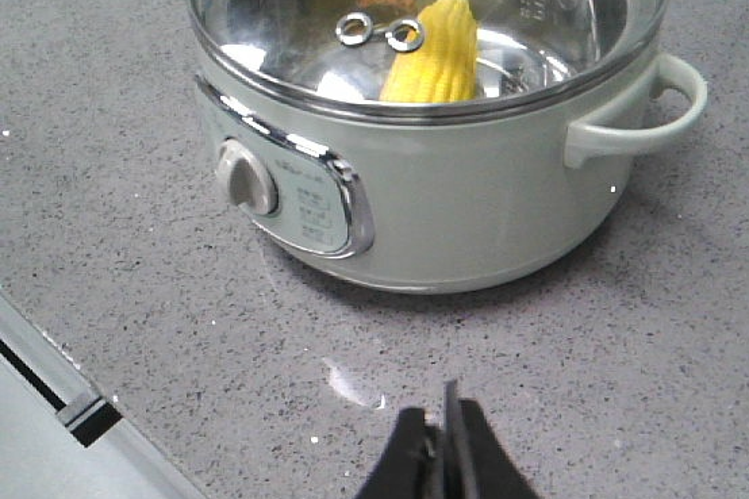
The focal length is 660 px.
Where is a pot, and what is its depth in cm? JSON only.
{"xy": [427, 195], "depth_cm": 29.8}
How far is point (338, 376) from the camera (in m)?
0.350
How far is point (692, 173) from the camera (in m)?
0.442
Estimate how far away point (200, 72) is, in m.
0.328
